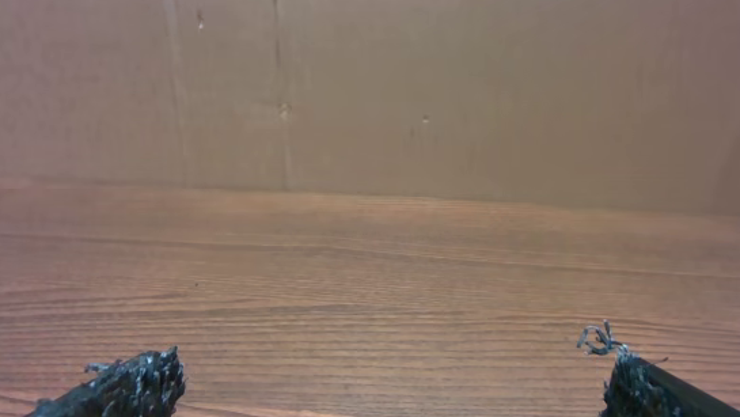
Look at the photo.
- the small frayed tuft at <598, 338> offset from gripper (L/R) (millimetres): 171 to the right
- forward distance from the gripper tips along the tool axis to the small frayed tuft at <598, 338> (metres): 0.23
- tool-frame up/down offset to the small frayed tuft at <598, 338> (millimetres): 182 down
